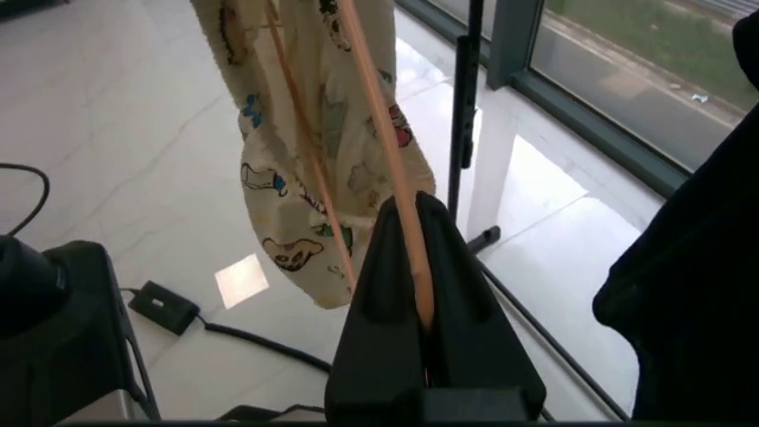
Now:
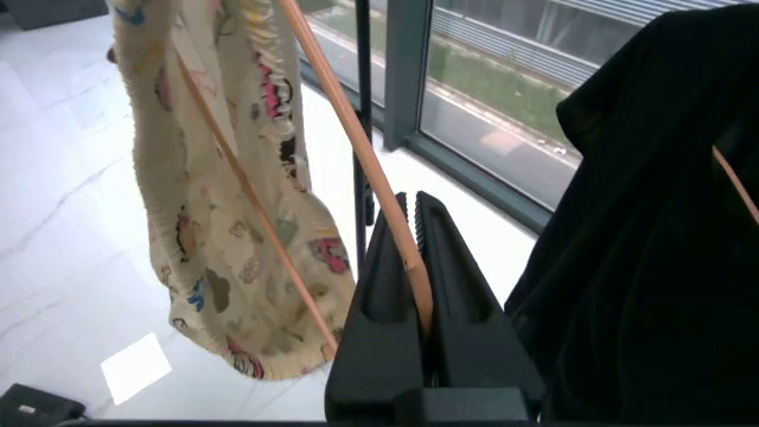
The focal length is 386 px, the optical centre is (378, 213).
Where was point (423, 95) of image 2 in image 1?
[538, 28]
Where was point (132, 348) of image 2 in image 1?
[236, 264]
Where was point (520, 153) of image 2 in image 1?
[646, 99]
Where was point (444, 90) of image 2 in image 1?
[560, 23]
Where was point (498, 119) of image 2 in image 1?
[623, 58]
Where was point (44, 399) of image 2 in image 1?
[169, 297]
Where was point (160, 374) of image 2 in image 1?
[260, 288]
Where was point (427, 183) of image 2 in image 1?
[531, 127]
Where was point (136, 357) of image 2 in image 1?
[240, 273]
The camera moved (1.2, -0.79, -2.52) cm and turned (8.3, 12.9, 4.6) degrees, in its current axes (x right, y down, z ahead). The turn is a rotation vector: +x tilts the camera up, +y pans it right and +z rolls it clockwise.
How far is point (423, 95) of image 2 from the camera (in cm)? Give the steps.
In image 1: (538, 28)
Lens distortion: small
With the camera's turn undone = (538, 28) rotated by (-8.3, -12.9, -4.6) degrees = (426, 94)
Parallax in x = 426 - 423 = 3 px, too small to triangulate
Depth by eye ≈ 181.4 cm
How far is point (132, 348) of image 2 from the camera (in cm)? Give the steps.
In image 1: (236, 264)
Lens distortion: small
With the camera's turn undone = (236, 264) rotated by (-8.3, -12.9, -4.6) degrees = (127, 350)
Parallax in x = 127 - 132 = -5 px, too small to triangulate
Depth by eye ≈ 102.3 cm
